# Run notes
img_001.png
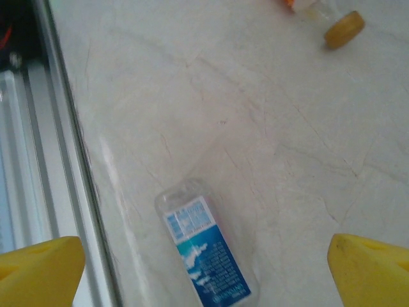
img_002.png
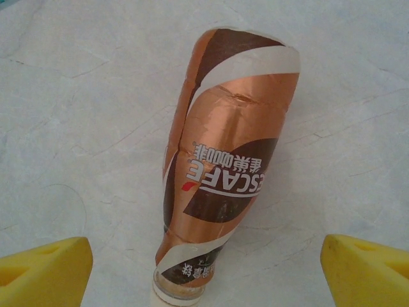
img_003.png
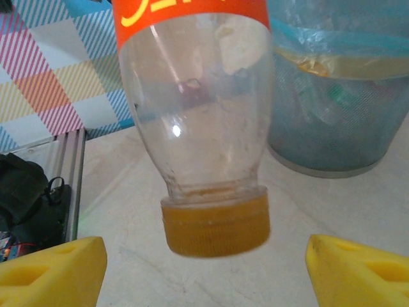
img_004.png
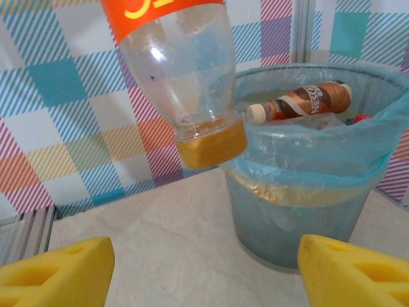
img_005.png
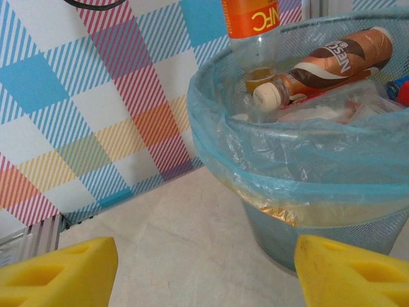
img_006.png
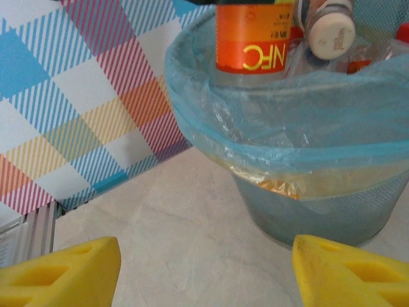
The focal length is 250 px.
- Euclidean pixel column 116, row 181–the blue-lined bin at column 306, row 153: 56.2 centimeters
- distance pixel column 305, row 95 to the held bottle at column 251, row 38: 5.6 centimeters
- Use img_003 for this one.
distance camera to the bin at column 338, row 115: 33.1 centimeters
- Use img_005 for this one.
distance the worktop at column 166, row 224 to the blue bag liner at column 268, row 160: 36.3 centimeters
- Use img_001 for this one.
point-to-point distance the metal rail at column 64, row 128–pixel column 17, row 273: 27.4 centimeters
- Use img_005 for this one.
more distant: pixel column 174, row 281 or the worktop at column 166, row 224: the worktop at column 166, row 224
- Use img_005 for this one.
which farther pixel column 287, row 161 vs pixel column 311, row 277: pixel column 287, row 161
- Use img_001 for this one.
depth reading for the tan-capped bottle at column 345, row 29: 27.5 centimeters
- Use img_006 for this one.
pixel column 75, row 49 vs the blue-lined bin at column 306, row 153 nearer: the blue-lined bin at column 306, row 153
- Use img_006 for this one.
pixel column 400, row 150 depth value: 16.2 centimeters
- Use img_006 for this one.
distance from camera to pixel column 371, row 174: 17.5 centimeters
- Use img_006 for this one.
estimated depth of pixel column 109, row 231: 48.6 centimeters
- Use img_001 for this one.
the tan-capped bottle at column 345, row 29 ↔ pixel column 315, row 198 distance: 19.0 centimeters
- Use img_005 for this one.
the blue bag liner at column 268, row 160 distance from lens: 18.9 centimeters
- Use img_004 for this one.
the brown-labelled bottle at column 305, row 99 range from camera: 38.1 centimeters
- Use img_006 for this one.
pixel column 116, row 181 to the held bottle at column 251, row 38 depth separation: 47.6 centimeters
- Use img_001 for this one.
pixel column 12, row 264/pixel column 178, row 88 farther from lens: pixel column 178, row 88
